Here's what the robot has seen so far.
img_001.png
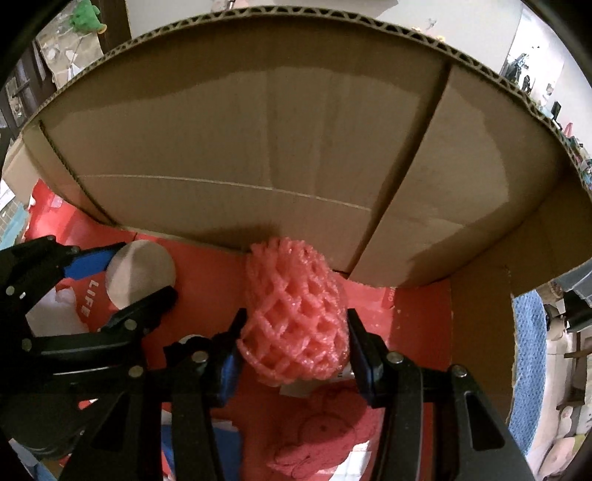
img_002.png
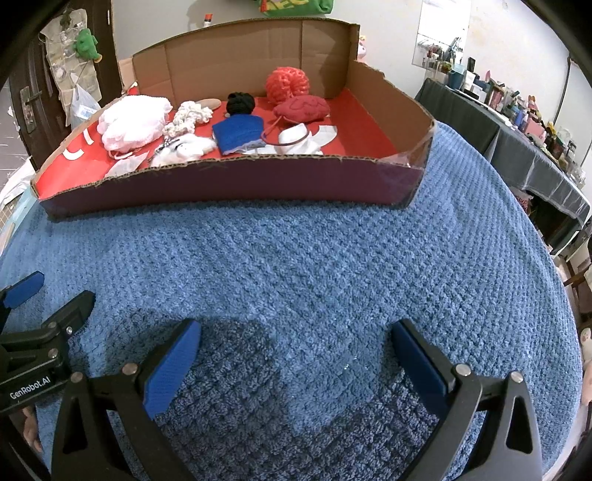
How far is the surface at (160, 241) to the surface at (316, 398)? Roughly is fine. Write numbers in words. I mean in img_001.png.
One hundred sixty-three millimetres
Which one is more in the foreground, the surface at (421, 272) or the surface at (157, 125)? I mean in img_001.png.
The surface at (157, 125)
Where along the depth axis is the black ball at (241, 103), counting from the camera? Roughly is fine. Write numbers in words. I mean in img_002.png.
Two hundred fifteen millimetres
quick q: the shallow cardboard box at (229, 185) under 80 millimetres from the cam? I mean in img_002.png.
No
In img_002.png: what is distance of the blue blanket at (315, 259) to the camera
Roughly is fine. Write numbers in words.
One hundred twenty-four millimetres
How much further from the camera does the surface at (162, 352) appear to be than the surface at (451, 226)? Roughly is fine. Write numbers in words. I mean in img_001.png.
Thirty-nine millimetres
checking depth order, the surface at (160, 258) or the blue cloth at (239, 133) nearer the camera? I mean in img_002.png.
The surface at (160, 258)
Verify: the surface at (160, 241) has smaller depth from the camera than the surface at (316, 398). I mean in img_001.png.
No
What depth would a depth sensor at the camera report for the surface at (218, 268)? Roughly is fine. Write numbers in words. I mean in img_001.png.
One hundred fifty-six millimetres
